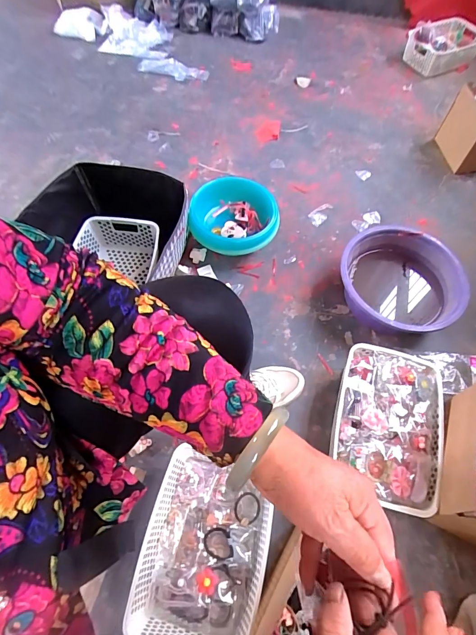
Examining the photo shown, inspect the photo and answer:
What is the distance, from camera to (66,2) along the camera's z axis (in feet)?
6.554

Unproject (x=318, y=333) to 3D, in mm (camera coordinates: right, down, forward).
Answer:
(199, 41, 870)

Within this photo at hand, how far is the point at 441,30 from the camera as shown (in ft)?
4.270

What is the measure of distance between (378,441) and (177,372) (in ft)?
1.722

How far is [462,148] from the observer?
108.0cm

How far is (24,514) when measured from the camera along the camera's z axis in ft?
0.737

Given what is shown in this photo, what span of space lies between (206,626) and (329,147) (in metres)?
1.309

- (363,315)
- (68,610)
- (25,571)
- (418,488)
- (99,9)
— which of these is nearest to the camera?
(25,571)

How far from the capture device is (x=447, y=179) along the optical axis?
44.73 inches

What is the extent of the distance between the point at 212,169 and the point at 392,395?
895 millimetres

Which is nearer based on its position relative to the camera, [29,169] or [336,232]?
[336,232]

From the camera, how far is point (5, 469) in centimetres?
21.8

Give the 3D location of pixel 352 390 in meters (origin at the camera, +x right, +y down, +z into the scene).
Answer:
(0.227, 0.144, 0.696)

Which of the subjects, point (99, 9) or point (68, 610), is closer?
point (68, 610)

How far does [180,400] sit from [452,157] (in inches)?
49.81

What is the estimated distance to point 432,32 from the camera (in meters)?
1.266

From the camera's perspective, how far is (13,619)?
20.7cm

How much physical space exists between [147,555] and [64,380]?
0.466 metres

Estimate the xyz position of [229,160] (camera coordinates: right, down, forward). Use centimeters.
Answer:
(-2.9, -52.1, 117.2)

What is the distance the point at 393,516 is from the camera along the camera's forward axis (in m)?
0.696

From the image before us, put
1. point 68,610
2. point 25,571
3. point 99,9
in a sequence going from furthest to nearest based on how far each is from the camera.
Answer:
1. point 99,9
2. point 68,610
3. point 25,571

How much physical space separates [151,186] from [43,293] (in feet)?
2.307

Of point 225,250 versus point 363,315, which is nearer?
point 363,315
